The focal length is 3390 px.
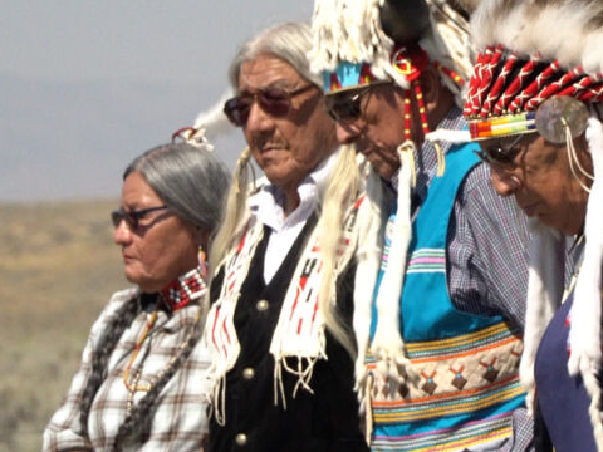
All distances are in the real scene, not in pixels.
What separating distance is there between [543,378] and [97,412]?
345 centimetres

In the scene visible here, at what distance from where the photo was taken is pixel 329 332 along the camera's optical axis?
8.83m

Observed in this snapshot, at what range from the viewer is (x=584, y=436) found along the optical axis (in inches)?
267

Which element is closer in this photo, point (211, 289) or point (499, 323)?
point (499, 323)

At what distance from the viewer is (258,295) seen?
9.31m

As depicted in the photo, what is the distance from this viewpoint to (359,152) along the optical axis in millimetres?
8940

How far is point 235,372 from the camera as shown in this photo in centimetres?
920

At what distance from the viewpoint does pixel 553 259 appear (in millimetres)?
7615

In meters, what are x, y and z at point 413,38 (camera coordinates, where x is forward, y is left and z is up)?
(8.65, -0.29, 0.48)

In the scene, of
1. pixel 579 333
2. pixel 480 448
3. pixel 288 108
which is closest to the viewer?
pixel 579 333

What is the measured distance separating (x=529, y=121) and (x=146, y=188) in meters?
3.60

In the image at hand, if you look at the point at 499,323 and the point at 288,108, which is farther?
the point at 288,108

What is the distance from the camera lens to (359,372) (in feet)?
27.9

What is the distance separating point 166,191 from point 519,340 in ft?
8.74

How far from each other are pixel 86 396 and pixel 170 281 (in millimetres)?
442

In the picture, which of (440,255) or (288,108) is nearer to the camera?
(440,255)

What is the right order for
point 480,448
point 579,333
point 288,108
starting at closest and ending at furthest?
1. point 579,333
2. point 480,448
3. point 288,108

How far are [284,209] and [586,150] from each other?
2.62 metres

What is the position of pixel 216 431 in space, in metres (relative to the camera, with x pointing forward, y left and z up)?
(9.21, 0.23, -0.56)

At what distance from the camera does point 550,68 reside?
722 centimetres

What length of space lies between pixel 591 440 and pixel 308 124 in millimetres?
3128

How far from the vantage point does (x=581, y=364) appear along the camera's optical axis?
6674mm

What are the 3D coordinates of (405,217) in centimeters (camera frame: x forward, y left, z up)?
(836, -26, 2)
